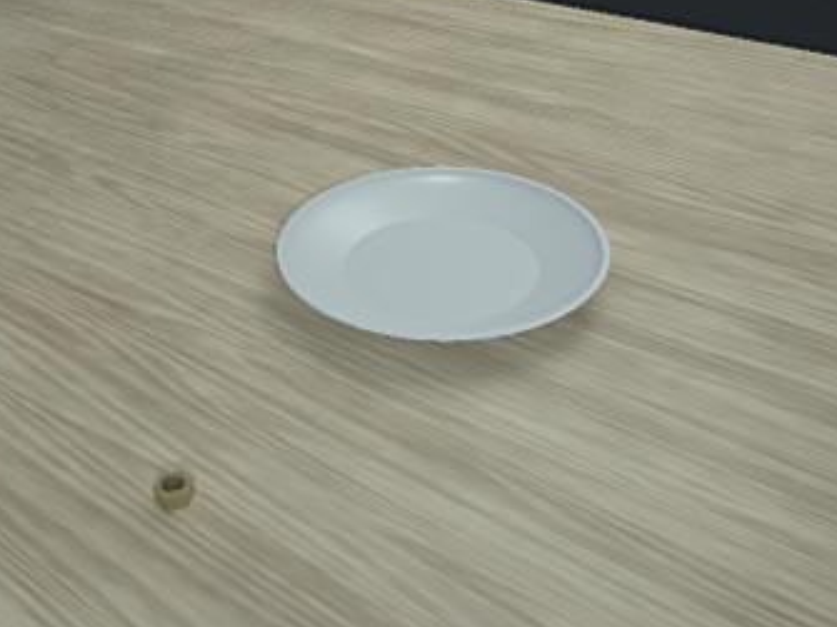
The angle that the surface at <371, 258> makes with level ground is 0 deg.
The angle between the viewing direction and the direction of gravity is 55 deg.
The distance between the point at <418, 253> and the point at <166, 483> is 18.5 cm.
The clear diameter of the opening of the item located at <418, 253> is 15.0 cm.
